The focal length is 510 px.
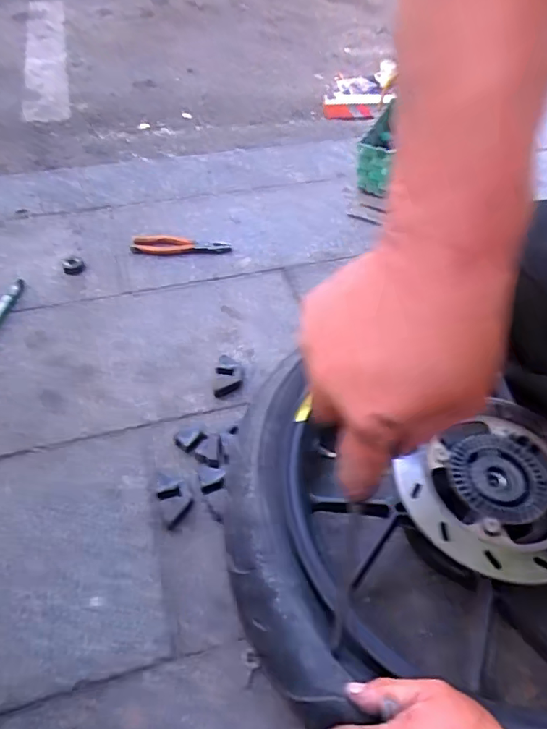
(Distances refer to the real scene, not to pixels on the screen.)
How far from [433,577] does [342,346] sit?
45.8cm

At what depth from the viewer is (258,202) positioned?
3.856 ft

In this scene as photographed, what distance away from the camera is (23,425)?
728 millimetres

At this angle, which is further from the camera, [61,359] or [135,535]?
[61,359]

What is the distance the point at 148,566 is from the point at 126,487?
11.1 centimetres

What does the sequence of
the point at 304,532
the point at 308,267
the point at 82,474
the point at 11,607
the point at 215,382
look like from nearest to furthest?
1. the point at 304,532
2. the point at 11,607
3. the point at 82,474
4. the point at 215,382
5. the point at 308,267

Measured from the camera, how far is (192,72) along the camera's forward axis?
193.1cm

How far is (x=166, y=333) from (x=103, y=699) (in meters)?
0.528

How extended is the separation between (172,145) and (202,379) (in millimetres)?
887

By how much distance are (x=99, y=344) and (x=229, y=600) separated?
47.2 centimetres

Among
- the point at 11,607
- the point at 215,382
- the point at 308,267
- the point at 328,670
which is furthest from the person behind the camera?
the point at 308,267

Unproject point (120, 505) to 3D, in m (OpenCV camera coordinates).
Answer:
(-0.196, 0.181, 0.646)

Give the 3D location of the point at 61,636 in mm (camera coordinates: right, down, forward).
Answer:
(-229, 293, 544)

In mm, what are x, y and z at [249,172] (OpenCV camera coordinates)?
(-61, -483, 1270)

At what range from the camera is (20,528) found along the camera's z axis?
2.052 feet

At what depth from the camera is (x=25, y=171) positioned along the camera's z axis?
1.237 m

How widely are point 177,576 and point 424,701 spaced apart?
0.311m

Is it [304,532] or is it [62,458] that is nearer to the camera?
[304,532]

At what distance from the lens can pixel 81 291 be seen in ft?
3.061

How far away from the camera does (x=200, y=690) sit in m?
0.512

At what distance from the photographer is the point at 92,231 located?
1.076m

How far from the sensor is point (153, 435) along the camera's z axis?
0.717 m

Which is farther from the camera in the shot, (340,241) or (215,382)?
(340,241)
